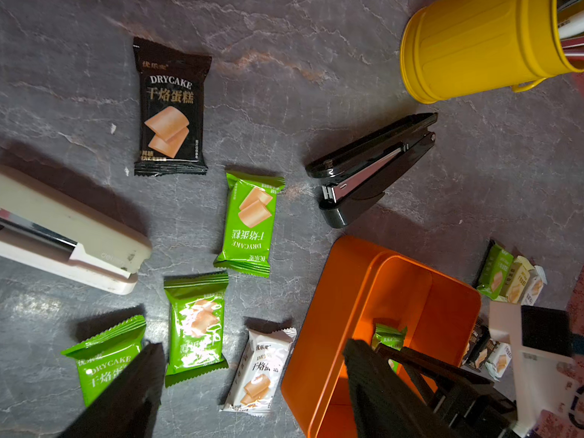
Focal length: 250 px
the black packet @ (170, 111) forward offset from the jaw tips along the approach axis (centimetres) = 13
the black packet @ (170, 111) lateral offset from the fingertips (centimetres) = 6 left
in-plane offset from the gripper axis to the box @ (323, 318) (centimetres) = 7 right; 11 down
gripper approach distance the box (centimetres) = 12
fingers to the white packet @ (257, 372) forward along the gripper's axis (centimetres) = 9
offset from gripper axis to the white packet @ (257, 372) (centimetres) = 0 right; 15 down
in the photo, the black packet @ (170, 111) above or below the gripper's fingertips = above
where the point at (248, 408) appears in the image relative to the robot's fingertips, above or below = below
